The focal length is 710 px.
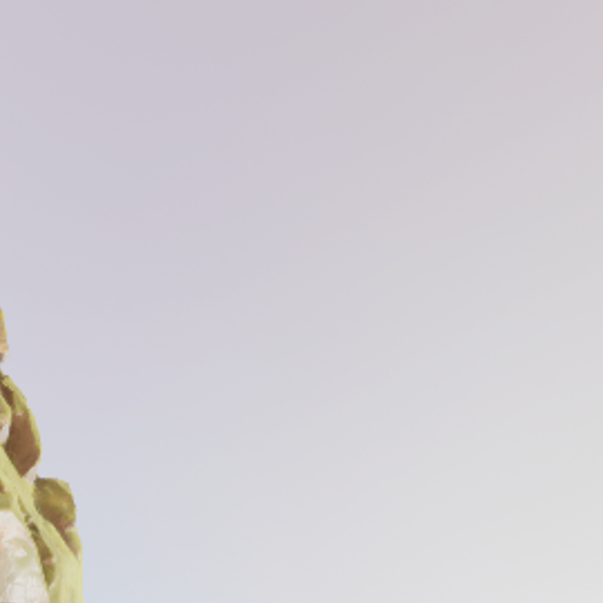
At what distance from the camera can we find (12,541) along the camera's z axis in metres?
14.9

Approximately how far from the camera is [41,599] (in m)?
15.6

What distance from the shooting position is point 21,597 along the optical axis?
14791mm

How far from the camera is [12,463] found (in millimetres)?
19194

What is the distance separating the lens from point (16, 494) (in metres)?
16.3
